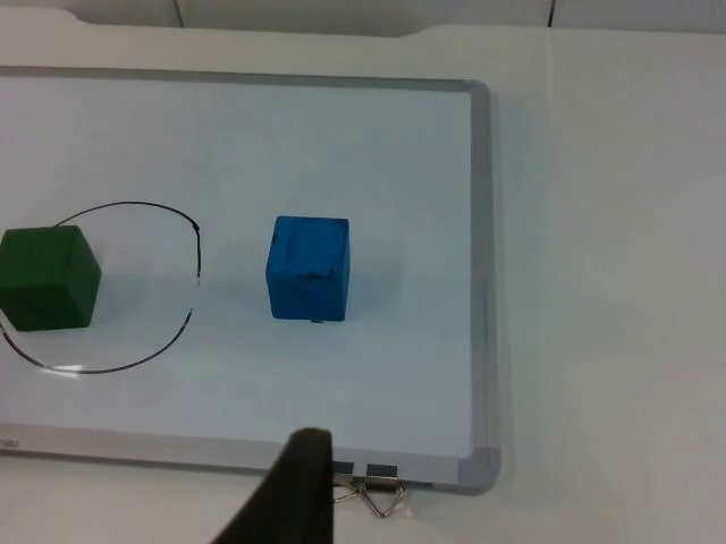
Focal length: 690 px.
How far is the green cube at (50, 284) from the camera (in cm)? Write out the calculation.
Real size ≈ 6.6 cm
Edge pixels: (50, 228), (50, 329)
Size in the image = 329 − 228 = 101 px
Depth = focal length × real size ÷ size in the image = 690 × 6.6 ÷ 101 = 45.1 cm
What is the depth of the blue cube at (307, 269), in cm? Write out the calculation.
Real size ≈ 6.6 cm
Edge pixels: (305, 319), (310, 218)
Size in the image = √((310 − 305)² + (319 − 218)²) = 101 px
Depth = focal length × real size ÷ size in the image = 690 × 6.6 ÷ 101 = 45.1 cm
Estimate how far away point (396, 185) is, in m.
0.545
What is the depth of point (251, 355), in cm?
44.6
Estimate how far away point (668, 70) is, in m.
0.634
